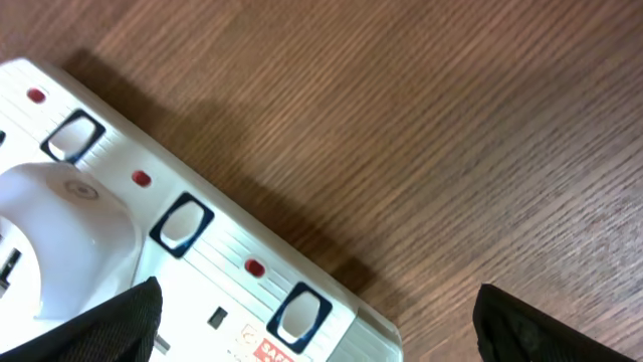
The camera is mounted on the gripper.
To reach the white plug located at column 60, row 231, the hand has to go left.
